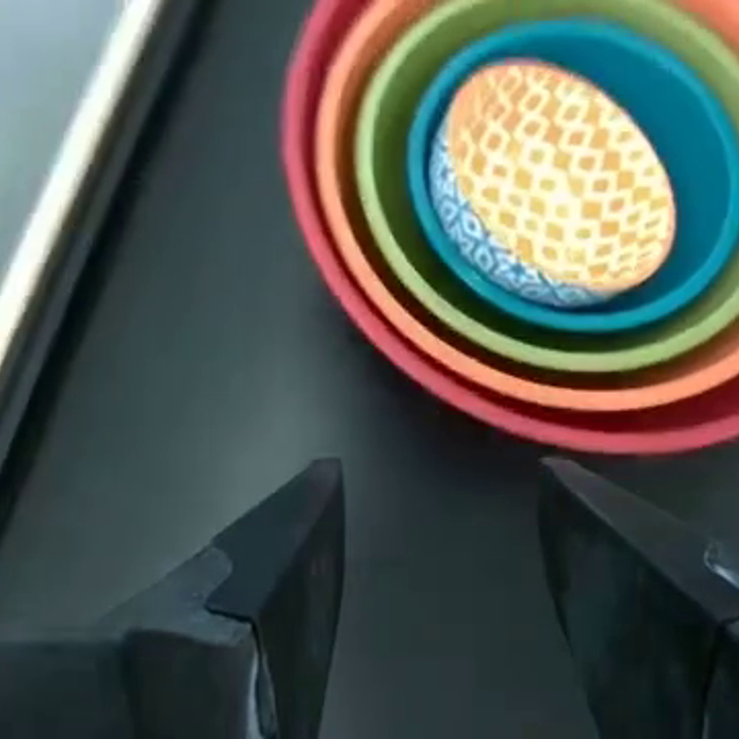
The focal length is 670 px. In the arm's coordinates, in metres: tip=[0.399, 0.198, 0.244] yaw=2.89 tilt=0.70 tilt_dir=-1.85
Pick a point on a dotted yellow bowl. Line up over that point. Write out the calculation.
Dotted yellow bowl: pixel (553, 173)
Spot straight below the gripper: (393, 574)
Offset right in the picture ~ 0.065 m
Offset up in the picture ~ 0.154 m
Picture right, in the arm's axes = (cos(yaw), sin(yaw)) = (cos(2.89), sin(2.89)) = (-0.969, 0.249)
Picture up, in the arm's axes = (-sin(yaw), cos(yaw)) = (-0.249, -0.969)
Move = offset right * picture right + offset up * picture up = 0.065 * (-0.969, 0.249) + 0.154 * (-0.249, -0.969) = (-0.101, -0.133) m
New position = tip + move = (0.399, 0.198) + (-0.101, -0.133) = (0.298, 0.065) m
Distance to move = sqrt((-0.101)**2 + (-0.133)**2) = 0.167 m
Already lined up (within 0.02 m)? 0.167 >= 0.02, so no
